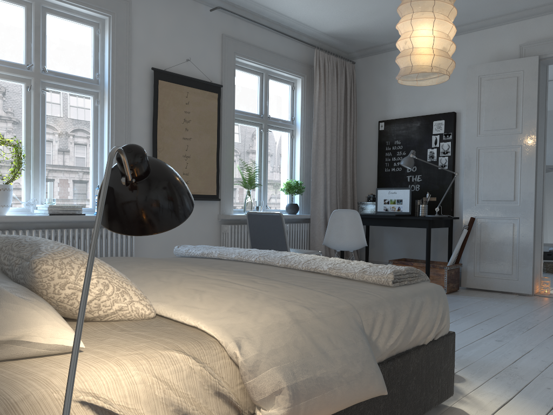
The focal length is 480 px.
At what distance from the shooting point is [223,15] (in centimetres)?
474

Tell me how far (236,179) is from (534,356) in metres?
3.23

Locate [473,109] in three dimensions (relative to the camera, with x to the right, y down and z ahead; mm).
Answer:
(2053, -1111, 4980)

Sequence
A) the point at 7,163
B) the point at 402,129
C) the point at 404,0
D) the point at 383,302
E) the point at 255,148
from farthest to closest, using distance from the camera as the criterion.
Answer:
the point at 402,129 > the point at 255,148 > the point at 7,163 > the point at 404,0 > the point at 383,302

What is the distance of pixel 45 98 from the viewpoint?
3.62 m

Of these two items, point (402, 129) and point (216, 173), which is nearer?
point (216, 173)

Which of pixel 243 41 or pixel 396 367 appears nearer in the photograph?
pixel 396 367

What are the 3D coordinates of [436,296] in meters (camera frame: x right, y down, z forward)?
(0.65, 0.33, 1.95)

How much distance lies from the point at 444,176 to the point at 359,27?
189cm

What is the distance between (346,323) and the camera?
1472 millimetres

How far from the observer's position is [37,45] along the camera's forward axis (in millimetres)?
3542

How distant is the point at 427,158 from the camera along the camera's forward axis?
214 inches

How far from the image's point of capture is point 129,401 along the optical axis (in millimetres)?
956

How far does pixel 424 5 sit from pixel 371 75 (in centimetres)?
345

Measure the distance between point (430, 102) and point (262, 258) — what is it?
13.0ft

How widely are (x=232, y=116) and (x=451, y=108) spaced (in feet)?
8.02

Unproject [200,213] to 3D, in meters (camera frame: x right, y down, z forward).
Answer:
(-0.73, -0.03, 4.59)

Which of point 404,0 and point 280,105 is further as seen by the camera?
point 280,105

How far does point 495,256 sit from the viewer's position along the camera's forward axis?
488cm

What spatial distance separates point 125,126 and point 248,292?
2904 mm

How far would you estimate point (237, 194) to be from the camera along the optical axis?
5.11 metres

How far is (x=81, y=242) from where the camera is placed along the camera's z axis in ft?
11.8

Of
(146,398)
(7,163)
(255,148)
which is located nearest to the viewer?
(146,398)
